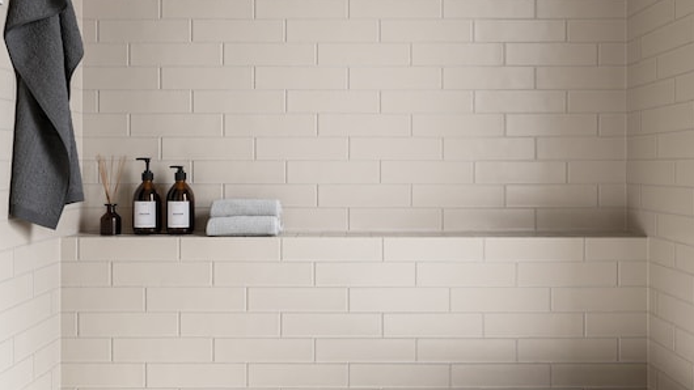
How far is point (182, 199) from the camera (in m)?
3.285
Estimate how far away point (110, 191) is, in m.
3.398
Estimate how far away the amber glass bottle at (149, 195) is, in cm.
329.7
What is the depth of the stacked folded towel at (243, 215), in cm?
319.7
